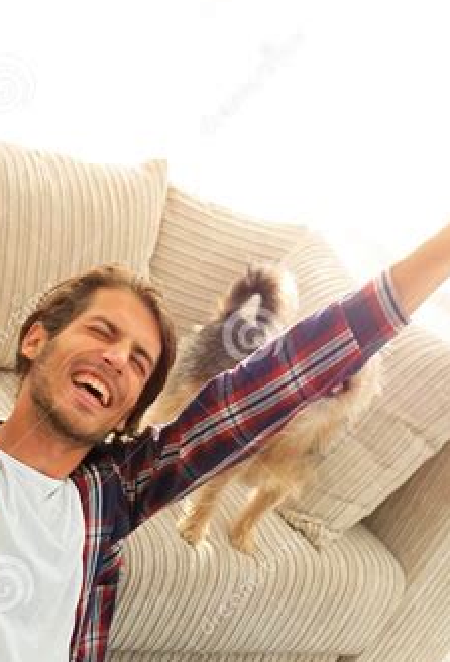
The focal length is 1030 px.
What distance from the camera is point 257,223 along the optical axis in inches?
95.6

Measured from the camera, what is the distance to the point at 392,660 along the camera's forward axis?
7.09ft

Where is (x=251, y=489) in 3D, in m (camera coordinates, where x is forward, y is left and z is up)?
(2.04, -0.05, -0.31)

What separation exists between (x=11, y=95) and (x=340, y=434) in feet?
4.02

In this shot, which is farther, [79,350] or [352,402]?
[352,402]

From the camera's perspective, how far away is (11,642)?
1371 mm

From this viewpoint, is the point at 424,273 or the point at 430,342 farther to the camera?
the point at 430,342

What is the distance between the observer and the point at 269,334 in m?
2.07

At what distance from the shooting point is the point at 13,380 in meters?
2.18

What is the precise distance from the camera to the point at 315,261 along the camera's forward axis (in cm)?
237

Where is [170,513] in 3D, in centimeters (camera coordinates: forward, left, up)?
(190, 10, -34)

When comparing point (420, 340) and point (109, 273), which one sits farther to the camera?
point (420, 340)

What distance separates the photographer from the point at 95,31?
8.68 ft

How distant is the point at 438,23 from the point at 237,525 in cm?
178

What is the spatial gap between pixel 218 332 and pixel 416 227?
1.44 m

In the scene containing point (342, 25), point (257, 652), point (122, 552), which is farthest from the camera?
point (342, 25)

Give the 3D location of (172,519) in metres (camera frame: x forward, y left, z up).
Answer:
(1.89, 0.10, -0.35)

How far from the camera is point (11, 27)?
2547mm

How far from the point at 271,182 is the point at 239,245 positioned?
2.32ft

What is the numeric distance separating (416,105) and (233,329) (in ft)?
4.66

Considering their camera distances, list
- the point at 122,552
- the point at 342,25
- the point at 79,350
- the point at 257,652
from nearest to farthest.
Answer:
1. the point at 79,350
2. the point at 122,552
3. the point at 257,652
4. the point at 342,25

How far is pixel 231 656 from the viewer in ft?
6.52

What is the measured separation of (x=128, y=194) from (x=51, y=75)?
0.56 meters
